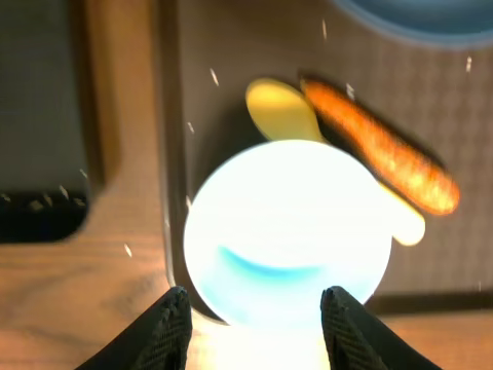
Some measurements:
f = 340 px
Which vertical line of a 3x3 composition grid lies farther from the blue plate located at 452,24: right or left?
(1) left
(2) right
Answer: (1) left
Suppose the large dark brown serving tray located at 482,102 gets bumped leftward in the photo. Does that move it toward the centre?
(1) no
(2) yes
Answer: (2) yes
